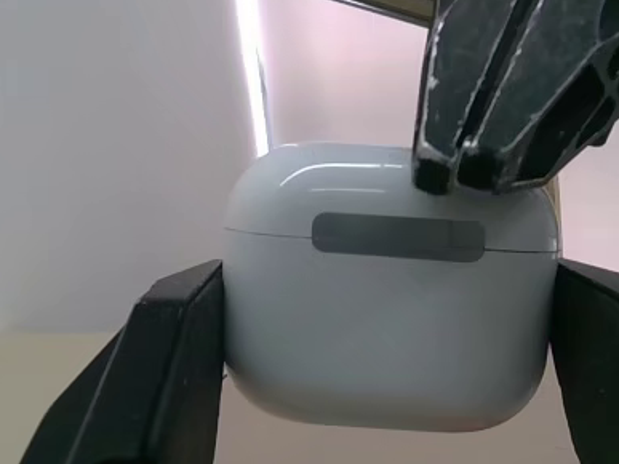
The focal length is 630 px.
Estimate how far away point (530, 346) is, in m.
0.090
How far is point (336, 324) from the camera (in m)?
0.090
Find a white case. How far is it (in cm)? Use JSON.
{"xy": [386, 303], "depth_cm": 8.9}
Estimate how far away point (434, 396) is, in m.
0.091
